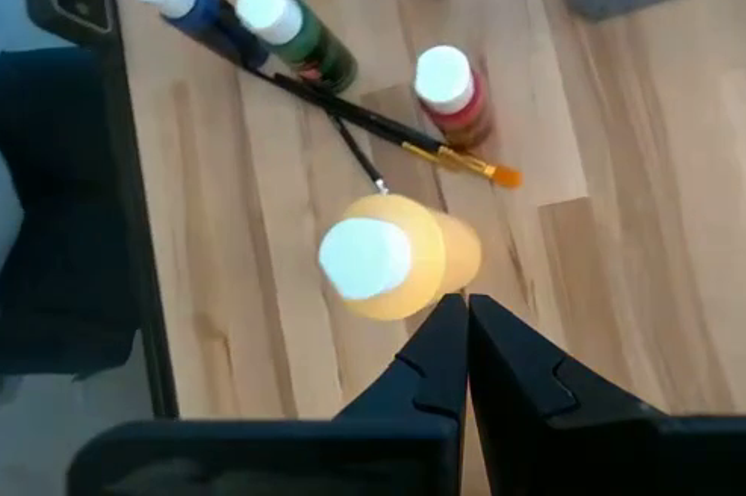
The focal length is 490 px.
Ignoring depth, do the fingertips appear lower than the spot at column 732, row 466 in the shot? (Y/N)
N.
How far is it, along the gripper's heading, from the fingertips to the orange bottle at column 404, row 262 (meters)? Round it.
0.06 m.
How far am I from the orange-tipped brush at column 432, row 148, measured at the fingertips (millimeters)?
227 mm.
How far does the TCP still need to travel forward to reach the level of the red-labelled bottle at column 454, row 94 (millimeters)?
138 mm.
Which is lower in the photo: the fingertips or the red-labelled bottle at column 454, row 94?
The fingertips.
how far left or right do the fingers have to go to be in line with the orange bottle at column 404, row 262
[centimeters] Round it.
Left: 2 cm.
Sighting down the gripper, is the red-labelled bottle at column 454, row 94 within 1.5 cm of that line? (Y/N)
N.
